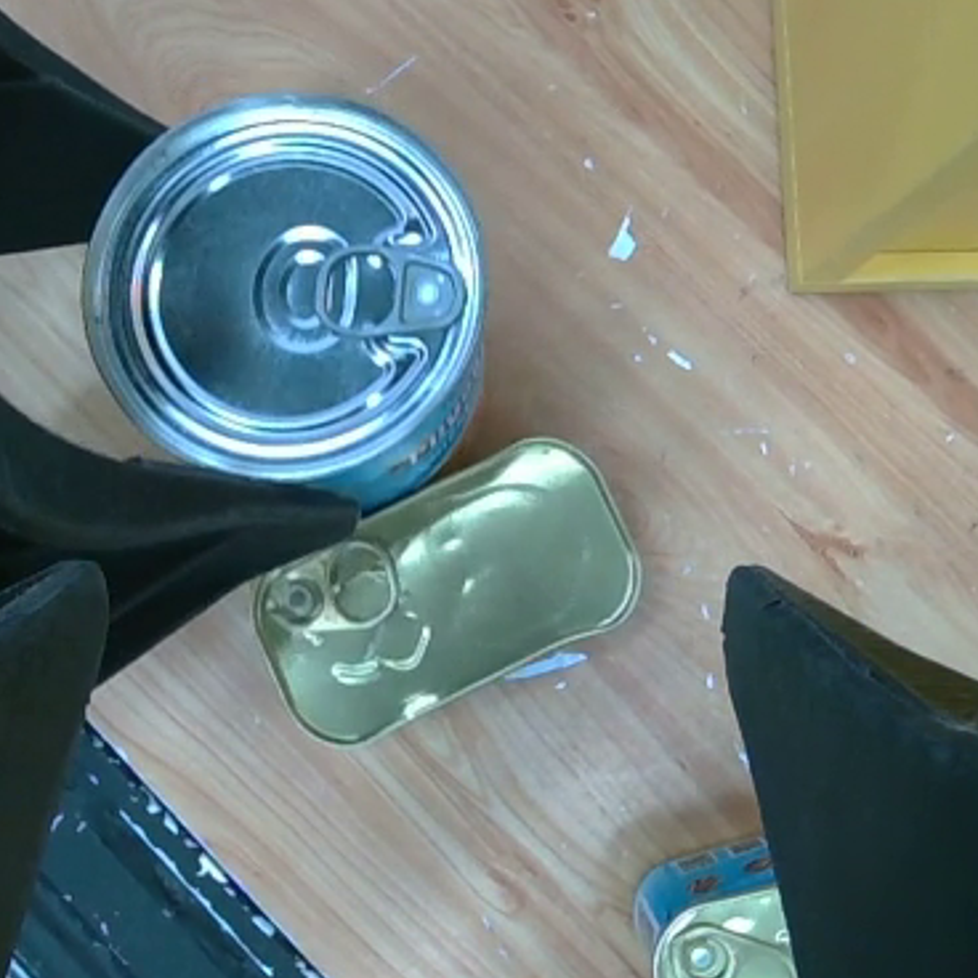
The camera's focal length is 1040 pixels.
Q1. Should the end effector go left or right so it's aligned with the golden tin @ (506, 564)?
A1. right

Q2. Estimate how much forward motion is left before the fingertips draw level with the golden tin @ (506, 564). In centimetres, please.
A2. 7.5 cm

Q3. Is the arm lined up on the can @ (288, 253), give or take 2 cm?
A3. nope

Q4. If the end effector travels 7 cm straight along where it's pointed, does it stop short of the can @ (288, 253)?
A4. yep

